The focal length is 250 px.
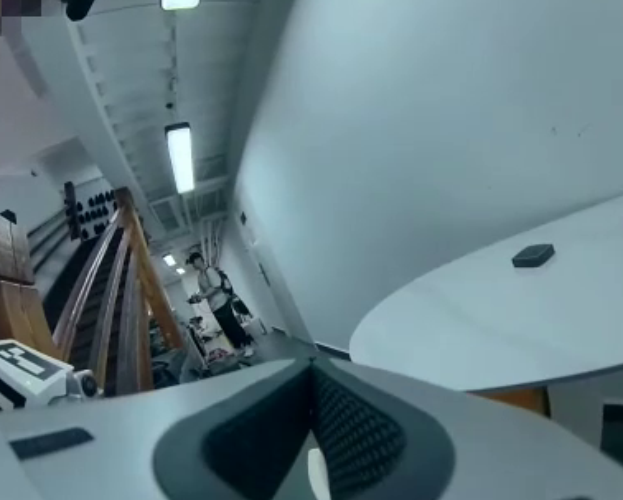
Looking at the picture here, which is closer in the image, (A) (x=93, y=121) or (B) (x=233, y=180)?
(A) (x=93, y=121)

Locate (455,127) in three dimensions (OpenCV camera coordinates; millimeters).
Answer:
(463, -386, 671)

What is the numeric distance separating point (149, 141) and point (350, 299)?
2406 millimetres

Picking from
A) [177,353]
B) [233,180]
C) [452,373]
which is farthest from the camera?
[233,180]

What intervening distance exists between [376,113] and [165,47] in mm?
1543

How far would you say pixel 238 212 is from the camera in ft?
10.958

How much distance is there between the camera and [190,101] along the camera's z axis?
183.9 centimetres

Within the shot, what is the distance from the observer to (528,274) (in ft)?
1.217

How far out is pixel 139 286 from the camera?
195.7 cm

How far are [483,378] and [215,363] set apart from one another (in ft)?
8.523

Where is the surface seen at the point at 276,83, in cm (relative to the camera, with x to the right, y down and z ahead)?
(-23.4, -109.1, 141.4)

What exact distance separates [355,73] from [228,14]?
113.8 centimetres

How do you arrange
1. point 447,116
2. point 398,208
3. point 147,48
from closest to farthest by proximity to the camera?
point 447,116 → point 398,208 → point 147,48

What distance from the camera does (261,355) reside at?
3304 mm

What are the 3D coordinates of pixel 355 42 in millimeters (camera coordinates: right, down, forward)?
(180, -849, 814)

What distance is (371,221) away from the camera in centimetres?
121.0

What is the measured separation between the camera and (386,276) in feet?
4.179

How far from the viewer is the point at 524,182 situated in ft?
1.837

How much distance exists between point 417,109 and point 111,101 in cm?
212.9

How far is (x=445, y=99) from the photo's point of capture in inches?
25.75

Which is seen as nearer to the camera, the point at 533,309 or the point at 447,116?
the point at 533,309

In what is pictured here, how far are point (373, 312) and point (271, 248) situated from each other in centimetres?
219.9
